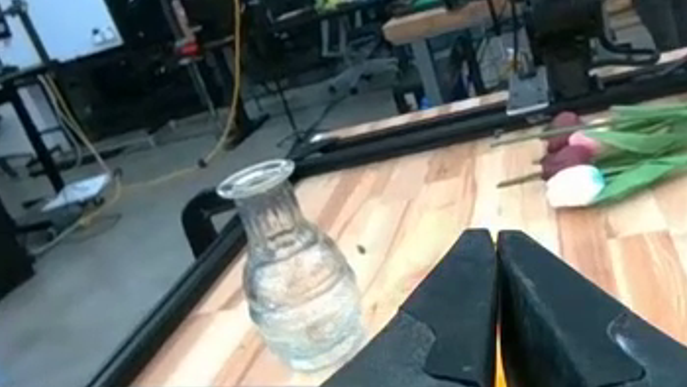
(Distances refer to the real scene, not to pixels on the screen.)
**From the spot at pixel 527,291, how far is the spot at pixel 674,152? Reply in plain English.**
Close to 54.0 centimeters.

**I want the one farther from the camera, the spot at pixel 527,291 or the spot at pixel 674,152. Reply in plain English.**
Looks like the spot at pixel 674,152.

**camera to the spot at pixel 150,197 longer than camera to the spot at pixel 201,321? (Y/N)**
Y

**How far is the spot at pixel 154,48 to the spot at pixel 497,274? Reply in plain English.**
It comes to 537.5 centimeters.

**How far does the spot at pixel 154,48 lie from the point of view of this shot? Reply in plain English.**
512.7 centimeters, roughly.

**The spot at pixel 497,274 or the spot at pixel 350,81: which one is nearer the camera? Reply in plain English.**
The closer one is the spot at pixel 497,274.

**Any idea how far the spot at pixel 350,81 is from the spot at pixel 150,197? Reply in plain English.**
162.8 centimeters

